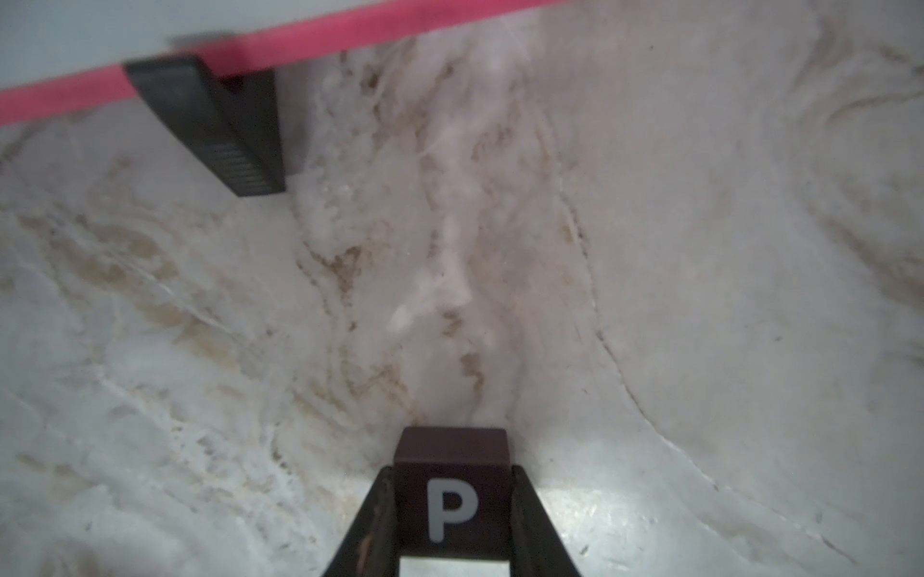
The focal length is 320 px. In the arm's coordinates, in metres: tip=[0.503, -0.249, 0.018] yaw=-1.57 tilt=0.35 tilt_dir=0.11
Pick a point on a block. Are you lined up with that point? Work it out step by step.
Block: at (454, 473)
Where the gripper would land: (456, 483)
Gap right in the picture ≈ 0.000 m
Gap up in the picture ≈ 0.012 m
Picture right, in the arm's axes = (cos(yaw), sin(yaw)) = (cos(-1.57), sin(-1.57)) = (0.001, -1.000)
Picture up, in the arm's axes = (-sin(yaw), cos(yaw)) = (1.000, 0.001)
Move = gap right · picture right + gap up · picture up = 0.000 · (0.001, -1.000) + 0.012 · (1.000, 0.001) = (0.012, 0.000) m
Target = tip + move = (0.503, -0.249) + (0.012, 0.000) = (0.515, -0.249) m
Distance to move = √(0.012² + 0.000²) = 0.012 m
Lined up (within 0.02 m)? 0.012 < 0.02, so yes
